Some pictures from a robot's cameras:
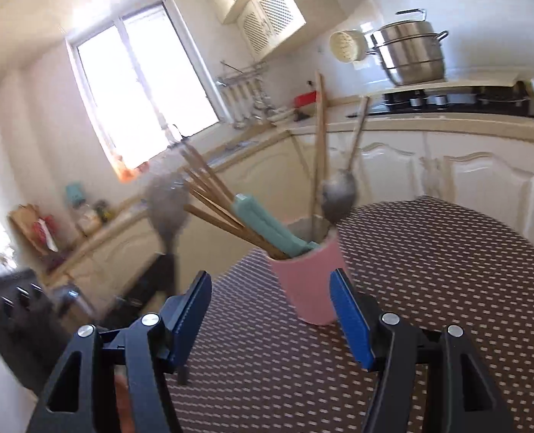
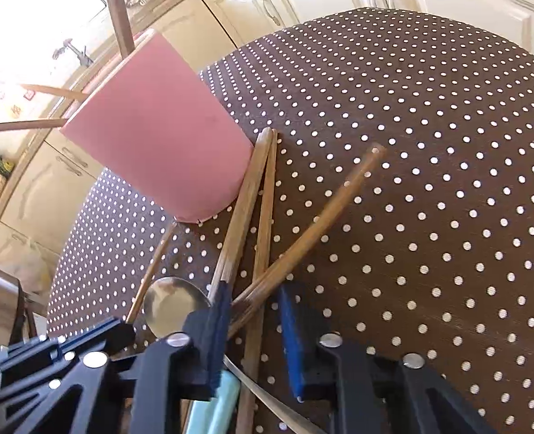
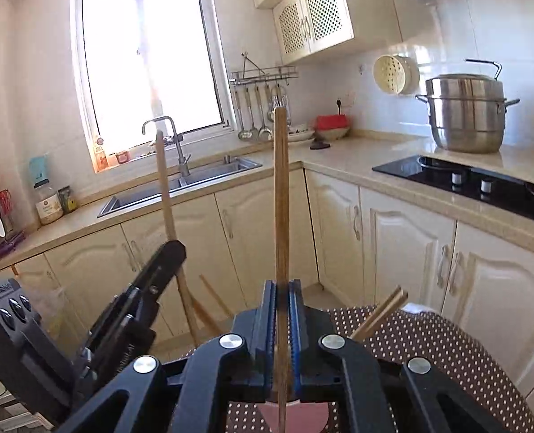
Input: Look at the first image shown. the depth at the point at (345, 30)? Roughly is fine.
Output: Approximately 1.0 metres.
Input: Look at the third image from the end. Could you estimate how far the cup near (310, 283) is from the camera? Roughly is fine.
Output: 0.2 metres, roughly.
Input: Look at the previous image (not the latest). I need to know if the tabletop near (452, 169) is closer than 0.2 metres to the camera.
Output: Yes
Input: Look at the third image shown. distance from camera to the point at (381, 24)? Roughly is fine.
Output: About 1.0 metres from the camera.
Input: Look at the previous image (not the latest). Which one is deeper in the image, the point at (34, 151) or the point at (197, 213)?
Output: That would be the point at (34, 151).
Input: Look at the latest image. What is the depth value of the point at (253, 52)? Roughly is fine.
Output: I'd estimate 1.5 metres.
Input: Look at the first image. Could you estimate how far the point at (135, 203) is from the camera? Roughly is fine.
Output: It's about 1.4 metres away.
